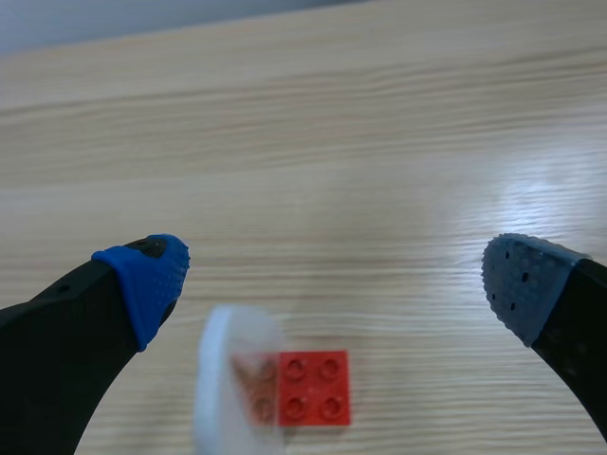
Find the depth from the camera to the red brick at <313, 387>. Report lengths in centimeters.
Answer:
17.4 centimetres.
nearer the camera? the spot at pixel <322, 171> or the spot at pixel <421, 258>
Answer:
The spot at pixel <421, 258>.
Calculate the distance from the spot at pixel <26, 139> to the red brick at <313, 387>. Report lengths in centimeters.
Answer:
29.7 centimetres.
